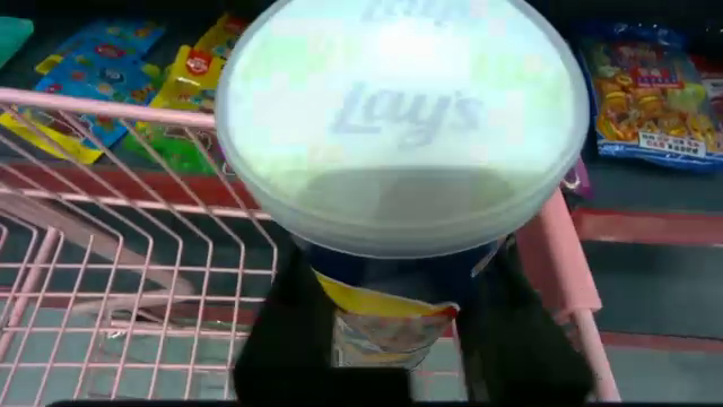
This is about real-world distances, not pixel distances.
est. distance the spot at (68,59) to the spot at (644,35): 77.2 cm.
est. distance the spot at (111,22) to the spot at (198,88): 20.3 cm.
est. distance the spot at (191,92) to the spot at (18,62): 26.1 cm.
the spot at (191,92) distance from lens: 45.5 cm.
